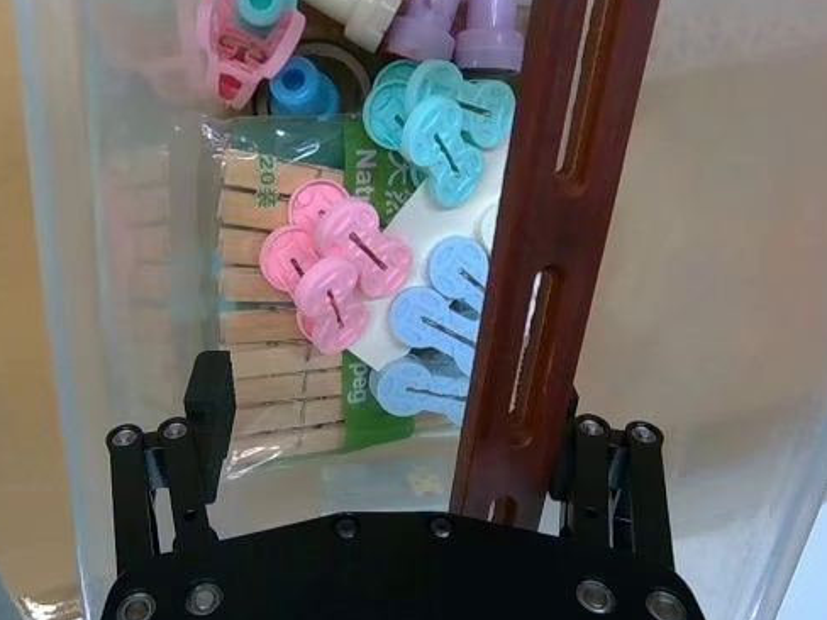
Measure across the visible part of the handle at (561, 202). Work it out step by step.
Actual size ≈ 2.0 cm
Opposite edges: (502, 189), (611, 214)
Size in pixels = √((611 − 502)² + (214 − 189)²) = 112 px
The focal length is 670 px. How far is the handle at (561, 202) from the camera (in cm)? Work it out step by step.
Distance = focal length × actual size ÷ size in pixels = 670 × 2.0 ÷ 112 = 12.0 cm
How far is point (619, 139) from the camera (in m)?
0.117
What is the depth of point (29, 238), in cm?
29.1
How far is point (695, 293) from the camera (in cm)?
33.2
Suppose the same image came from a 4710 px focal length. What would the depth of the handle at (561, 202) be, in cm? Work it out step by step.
Distance = focal length × actual size ÷ size in pixels = 4710 × 2.0 ÷ 112 = 84.1 cm
